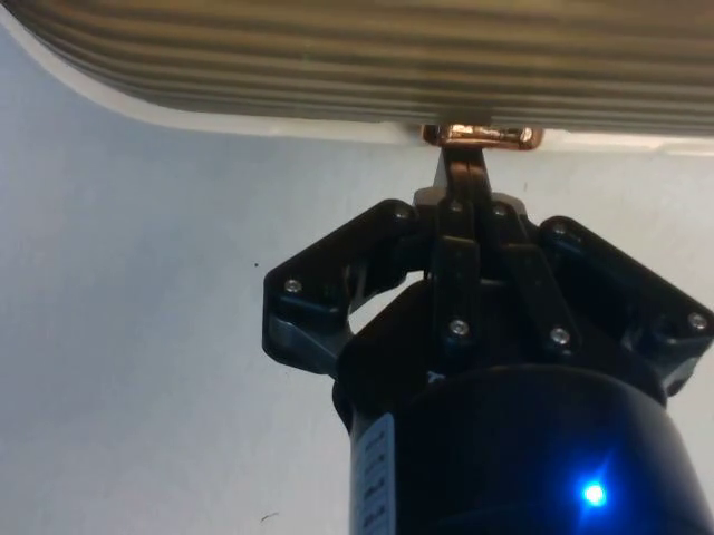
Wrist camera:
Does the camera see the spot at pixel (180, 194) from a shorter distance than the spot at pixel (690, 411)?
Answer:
yes
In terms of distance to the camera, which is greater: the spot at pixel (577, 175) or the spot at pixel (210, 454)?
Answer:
the spot at pixel (210, 454)
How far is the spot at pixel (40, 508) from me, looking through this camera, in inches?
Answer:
20.5 inches
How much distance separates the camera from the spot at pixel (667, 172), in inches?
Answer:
16.3 inches
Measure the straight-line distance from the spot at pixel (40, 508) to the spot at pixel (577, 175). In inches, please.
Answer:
18.0 inches
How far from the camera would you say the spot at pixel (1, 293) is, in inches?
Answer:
17.2 inches
